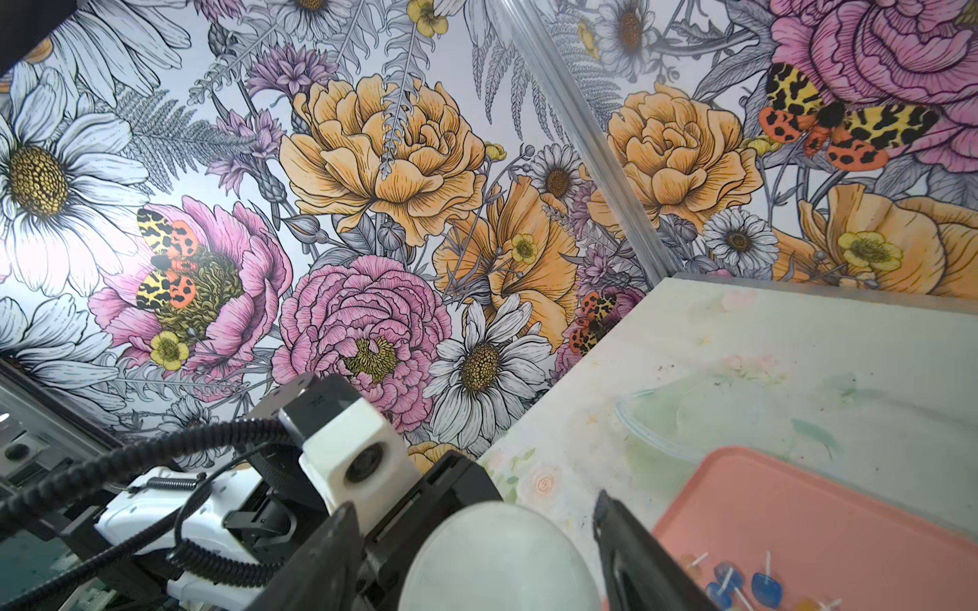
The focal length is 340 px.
Up or down in my own frame, to aim at the lid? -> down
how far left-right is the lid relative to the hand
Give it in millimeters. -> right: 4
